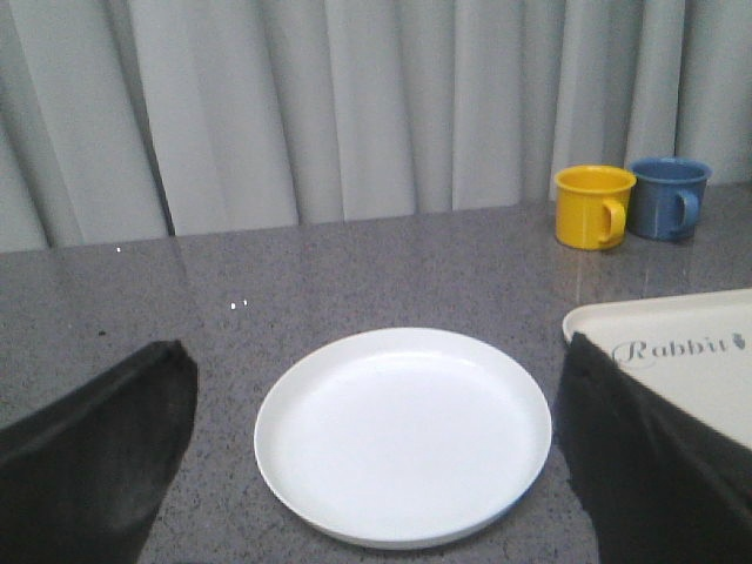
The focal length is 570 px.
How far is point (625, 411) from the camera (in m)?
0.09
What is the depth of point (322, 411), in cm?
40.6
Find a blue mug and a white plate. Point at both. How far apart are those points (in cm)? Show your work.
Blue mug: pixel (670, 188), depth ≈ 56.7 cm
White plate: pixel (401, 437), depth ≈ 38.1 cm
Offset across the image ≈ 32.8 cm
Depth offset = 56.7 − 38.1 = 18.6 cm
Distance = √(offset across the image² + depth offset²) = √(32.8² + 18.6²) = 37.7 cm
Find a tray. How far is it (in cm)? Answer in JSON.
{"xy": [685, 346], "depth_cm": 43.3}
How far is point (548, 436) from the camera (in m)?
0.35
